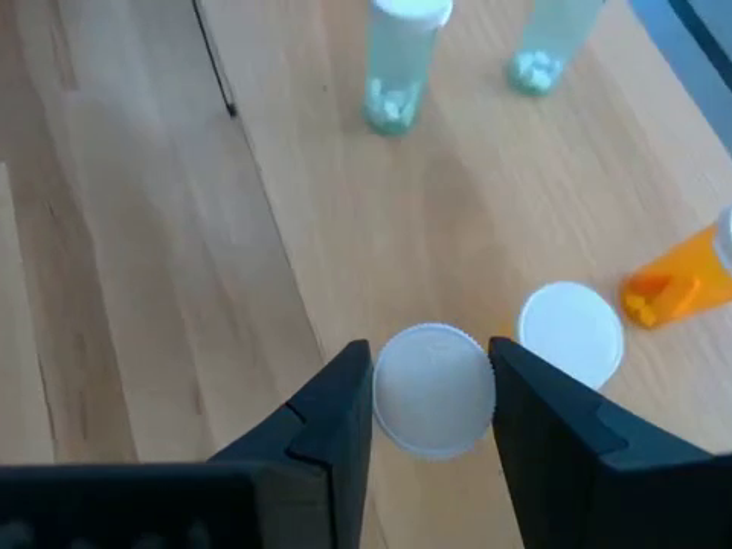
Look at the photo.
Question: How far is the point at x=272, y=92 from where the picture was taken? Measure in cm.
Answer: 20.8

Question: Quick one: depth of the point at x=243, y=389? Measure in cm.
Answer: 31.3

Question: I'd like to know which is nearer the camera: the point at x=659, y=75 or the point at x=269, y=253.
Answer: point at x=659, y=75

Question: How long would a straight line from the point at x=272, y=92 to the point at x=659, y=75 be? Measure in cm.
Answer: 18.3

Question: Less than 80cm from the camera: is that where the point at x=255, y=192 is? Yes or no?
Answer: yes

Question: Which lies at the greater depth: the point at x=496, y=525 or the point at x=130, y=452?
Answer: point at x=130, y=452

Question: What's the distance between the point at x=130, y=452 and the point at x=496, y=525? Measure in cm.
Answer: 23.1

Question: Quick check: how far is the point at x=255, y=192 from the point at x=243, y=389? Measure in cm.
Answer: 13.9

